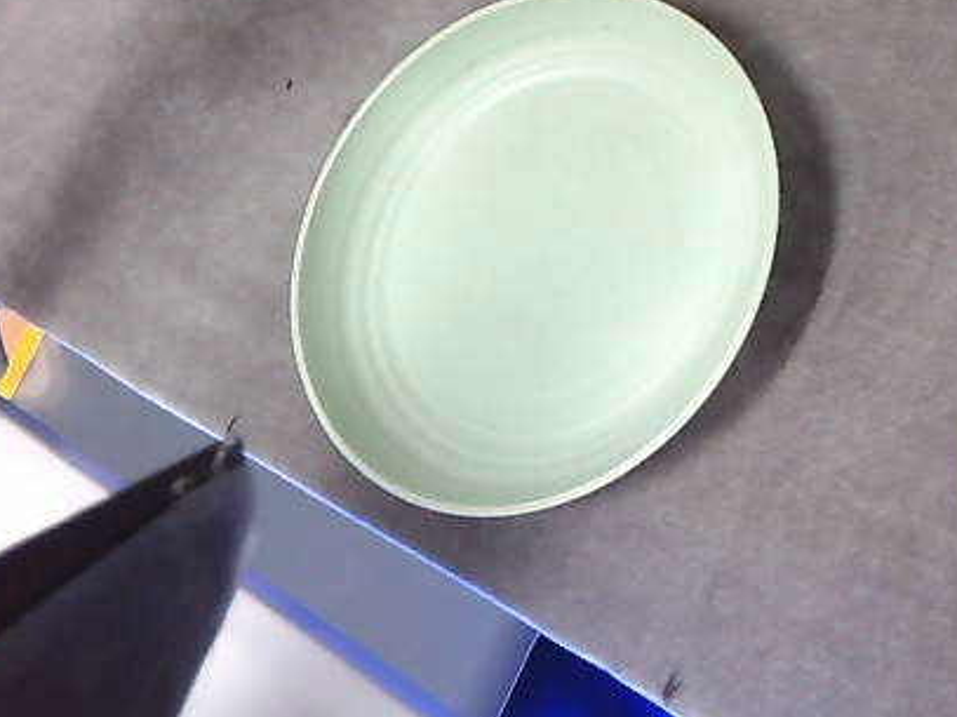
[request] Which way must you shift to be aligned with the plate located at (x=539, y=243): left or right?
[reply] Left, no doubt.
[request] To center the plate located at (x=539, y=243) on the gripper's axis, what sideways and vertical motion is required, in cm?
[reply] Shift 3.2 centimeters left and 6.5 centimeters down.
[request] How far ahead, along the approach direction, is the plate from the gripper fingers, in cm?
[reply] 25.9 centimeters in the pointing direction.
